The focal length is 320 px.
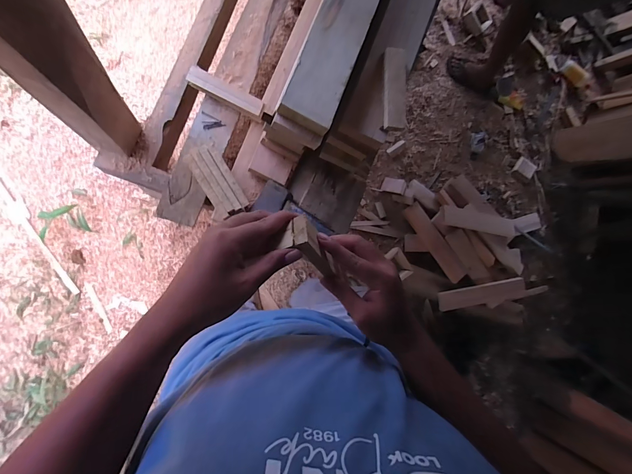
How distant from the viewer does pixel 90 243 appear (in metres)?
1.380

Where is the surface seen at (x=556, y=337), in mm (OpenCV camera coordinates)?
(1071, 448, 1430)

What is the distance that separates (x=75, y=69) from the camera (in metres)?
0.375

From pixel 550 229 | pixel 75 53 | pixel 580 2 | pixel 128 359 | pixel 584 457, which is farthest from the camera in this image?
pixel 550 229

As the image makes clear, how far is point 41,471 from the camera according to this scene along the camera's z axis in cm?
28.3

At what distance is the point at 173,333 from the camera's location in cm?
31.3

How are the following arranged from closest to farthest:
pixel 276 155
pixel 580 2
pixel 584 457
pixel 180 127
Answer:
pixel 276 155
pixel 180 127
pixel 580 2
pixel 584 457

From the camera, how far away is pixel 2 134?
1.482m

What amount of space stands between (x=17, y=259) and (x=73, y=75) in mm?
1472

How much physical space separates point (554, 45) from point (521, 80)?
30.0 centimetres

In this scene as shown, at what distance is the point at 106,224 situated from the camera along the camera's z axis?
1346 millimetres

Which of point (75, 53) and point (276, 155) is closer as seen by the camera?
point (75, 53)

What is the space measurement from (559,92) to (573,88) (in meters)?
0.103

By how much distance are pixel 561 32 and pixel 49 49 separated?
89.45 inches

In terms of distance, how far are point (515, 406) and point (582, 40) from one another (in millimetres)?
1929

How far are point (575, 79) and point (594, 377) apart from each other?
1488mm

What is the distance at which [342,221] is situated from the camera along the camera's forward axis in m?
0.670

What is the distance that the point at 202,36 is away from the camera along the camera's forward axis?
0.667m

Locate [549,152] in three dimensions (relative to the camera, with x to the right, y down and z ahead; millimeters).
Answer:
(1192, -432, 1639)

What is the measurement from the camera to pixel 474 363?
1.499 meters

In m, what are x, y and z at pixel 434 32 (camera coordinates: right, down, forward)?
(0.563, -0.970, 1.530)

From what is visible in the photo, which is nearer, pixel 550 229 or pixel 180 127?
pixel 180 127

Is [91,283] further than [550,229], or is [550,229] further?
[550,229]
